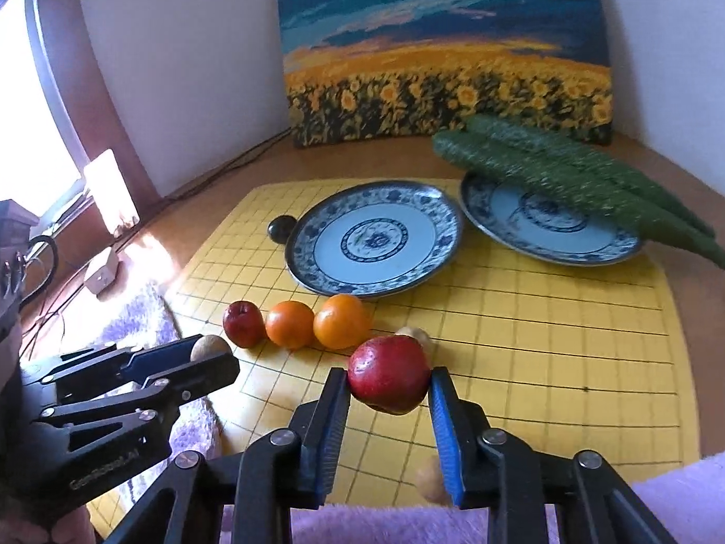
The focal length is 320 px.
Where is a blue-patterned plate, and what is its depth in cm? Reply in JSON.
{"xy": [377, 238], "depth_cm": 26.4}
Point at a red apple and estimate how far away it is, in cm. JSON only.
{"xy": [388, 370], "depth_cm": 10.6}
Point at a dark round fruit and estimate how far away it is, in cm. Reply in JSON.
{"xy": [281, 226], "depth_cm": 27.2}
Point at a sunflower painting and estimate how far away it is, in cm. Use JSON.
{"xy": [403, 38], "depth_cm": 34.3}
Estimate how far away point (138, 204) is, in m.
0.438
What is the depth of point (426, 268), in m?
0.227
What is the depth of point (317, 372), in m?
0.194
